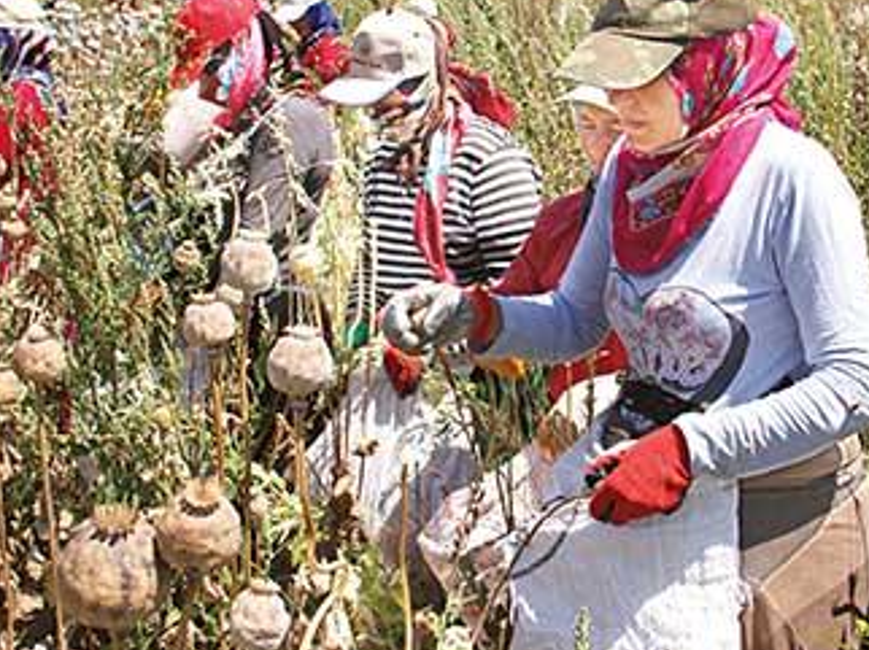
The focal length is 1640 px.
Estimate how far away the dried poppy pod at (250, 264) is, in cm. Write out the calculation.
Edge pixels: (250, 236), (250, 296)
Physical size ≈ 5.8 cm
Size in pixels = 296 - 236 = 60 px
Depth = focal length · physical size / size in pixels = 1640 · 5.8 / 60 = 158.5 cm
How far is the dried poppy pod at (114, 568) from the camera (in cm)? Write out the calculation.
Edge pixels: (113, 504), (113, 630)
Physical size ≈ 7.9 cm
Size in pixels = 630 - 504 = 126 px
Depth = focal length · physical size / size in pixels = 1640 · 7.9 / 126 = 102.8 cm
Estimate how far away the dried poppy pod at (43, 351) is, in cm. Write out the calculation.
Edge pixels: (40, 325), (40, 385)
Physical size ≈ 5.6 cm
Size in pixels = 385 - 325 = 60 px
Depth = focal length · physical size / size in pixels = 1640 · 5.6 / 60 = 153.1 cm
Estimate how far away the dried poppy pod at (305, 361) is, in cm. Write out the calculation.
Edge pixels: (301, 324), (301, 397)
Physical size ≈ 6.3 cm
Size in pixels = 397 - 324 = 73 px
Depth = focal length · physical size / size in pixels = 1640 · 6.3 / 73 = 141.5 cm
